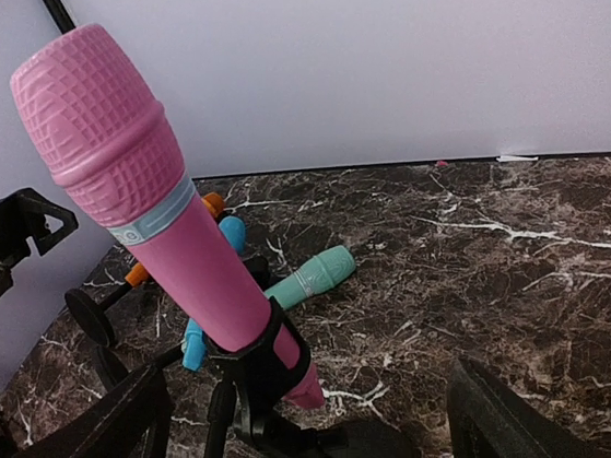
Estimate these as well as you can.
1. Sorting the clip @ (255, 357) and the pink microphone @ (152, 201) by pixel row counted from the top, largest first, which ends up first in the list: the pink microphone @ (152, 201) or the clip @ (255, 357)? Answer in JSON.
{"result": "the clip"}
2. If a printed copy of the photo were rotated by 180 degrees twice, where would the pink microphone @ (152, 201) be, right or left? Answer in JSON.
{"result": "left"}
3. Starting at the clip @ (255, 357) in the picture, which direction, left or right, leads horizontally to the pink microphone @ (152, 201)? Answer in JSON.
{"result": "left"}
